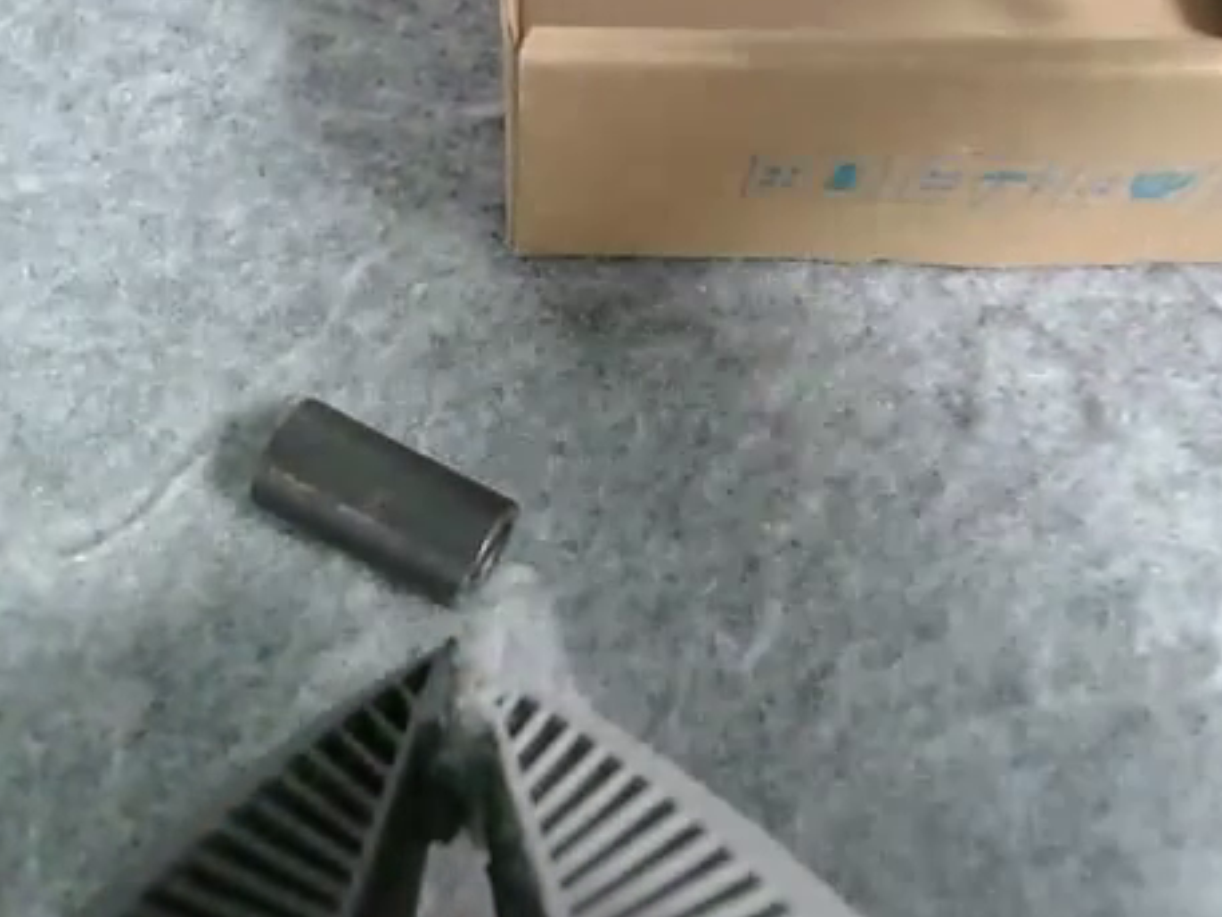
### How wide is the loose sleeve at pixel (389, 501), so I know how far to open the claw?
Edge to edge, the loose sleeve at pixel (389, 501) spans 1.7 cm.

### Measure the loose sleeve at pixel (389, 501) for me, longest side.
Measured along its longest side, the loose sleeve at pixel (389, 501) is about 3.5 cm.

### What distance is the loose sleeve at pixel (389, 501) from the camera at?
From the viewpoint of this photo, the loose sleeve at pixel (389, 501) is 16.2 cm away.

